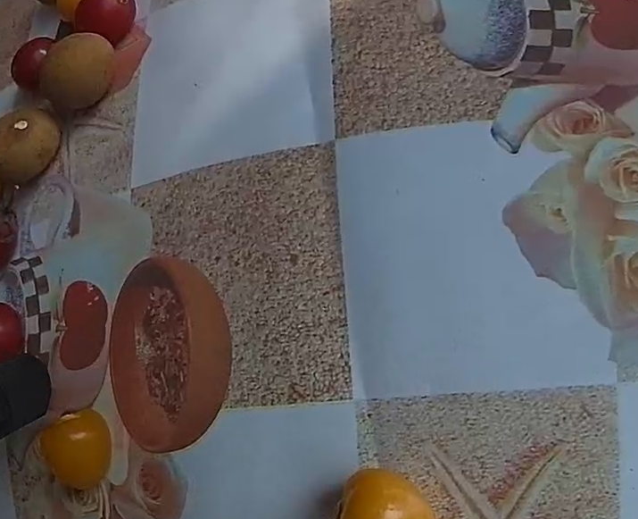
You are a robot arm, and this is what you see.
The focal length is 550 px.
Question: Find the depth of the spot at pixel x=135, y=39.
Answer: roughly 17.2 cm

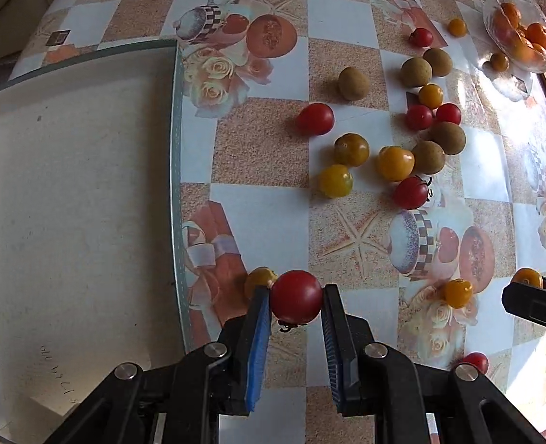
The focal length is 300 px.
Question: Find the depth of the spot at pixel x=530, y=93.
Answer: roughly 22.7 cm

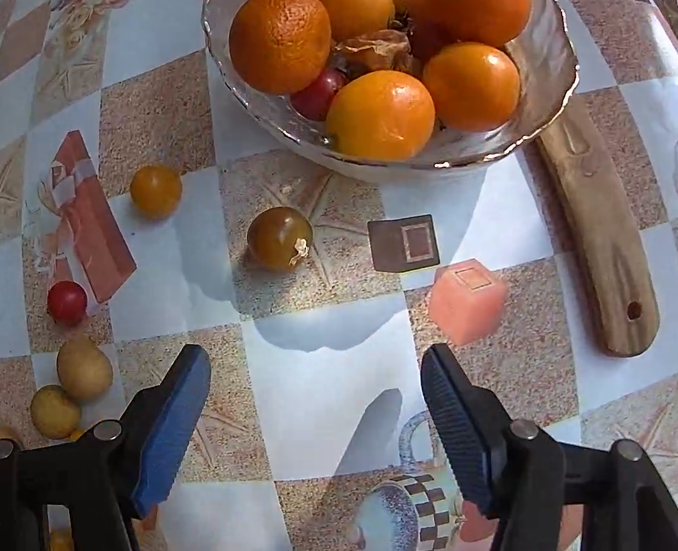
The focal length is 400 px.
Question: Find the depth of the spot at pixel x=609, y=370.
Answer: roughly 13.1 cm

